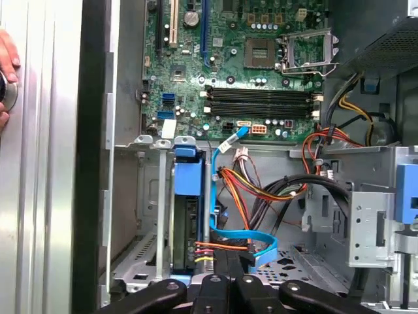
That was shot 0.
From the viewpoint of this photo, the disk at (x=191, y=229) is 22 centimetres away.
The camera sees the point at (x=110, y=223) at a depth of 20 centimetres.
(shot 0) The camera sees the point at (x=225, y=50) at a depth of 35 centimetres.
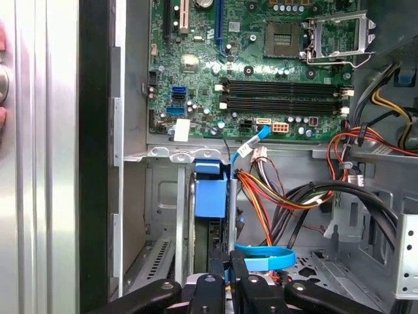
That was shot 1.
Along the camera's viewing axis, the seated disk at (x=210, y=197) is 18 centimetres out.
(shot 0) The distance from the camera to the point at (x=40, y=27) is 37 centimetres.
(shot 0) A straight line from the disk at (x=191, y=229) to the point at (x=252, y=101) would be 20 centimetres long.
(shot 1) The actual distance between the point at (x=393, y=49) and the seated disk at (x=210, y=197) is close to 24 centimetres.
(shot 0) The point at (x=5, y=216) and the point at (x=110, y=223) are 28 centimetres apart.
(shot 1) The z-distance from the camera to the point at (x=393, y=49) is 25 centimetres.
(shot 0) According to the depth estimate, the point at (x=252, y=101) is 34 centimetres from the camera.
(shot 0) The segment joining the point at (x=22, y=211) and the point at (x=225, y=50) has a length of 37 centimetres.
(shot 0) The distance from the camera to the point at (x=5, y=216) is 37 centimetres.
